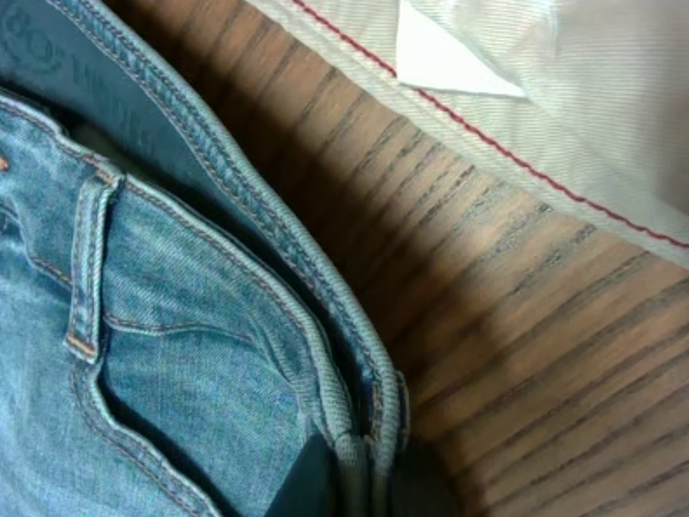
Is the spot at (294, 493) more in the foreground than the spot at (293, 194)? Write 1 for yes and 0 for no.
1
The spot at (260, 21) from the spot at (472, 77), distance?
0.064 meters
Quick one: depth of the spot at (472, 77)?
0.096 meters
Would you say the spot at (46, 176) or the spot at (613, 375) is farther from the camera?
the spot at (46, 176)
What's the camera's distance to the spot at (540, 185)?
0.099 meters
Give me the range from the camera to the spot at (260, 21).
0.136 meters
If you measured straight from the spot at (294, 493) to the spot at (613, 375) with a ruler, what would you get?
0.076 meters
